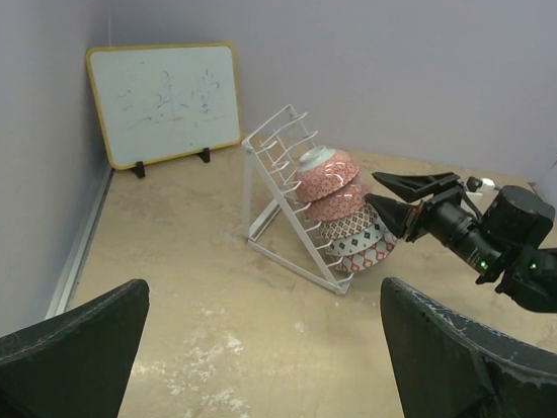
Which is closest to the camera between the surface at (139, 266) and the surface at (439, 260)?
the surface at (139, 266)
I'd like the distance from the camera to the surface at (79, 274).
0.607 m
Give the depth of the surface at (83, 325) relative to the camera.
0.100 m
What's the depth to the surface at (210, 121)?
0.847 m
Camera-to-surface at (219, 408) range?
0.508 m
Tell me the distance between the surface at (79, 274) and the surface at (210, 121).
0.407 m
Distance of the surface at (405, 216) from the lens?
0.570 m
